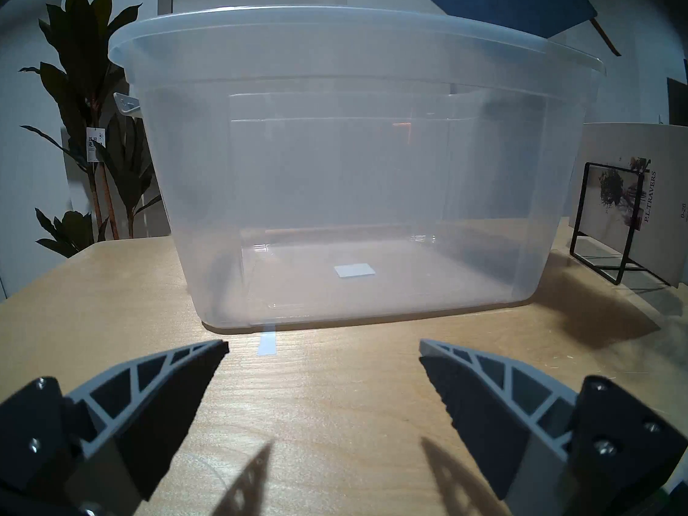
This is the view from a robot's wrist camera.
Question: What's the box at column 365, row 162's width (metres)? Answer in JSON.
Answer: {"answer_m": 0.233}

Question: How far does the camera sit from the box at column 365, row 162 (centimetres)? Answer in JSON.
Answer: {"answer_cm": 20.4}

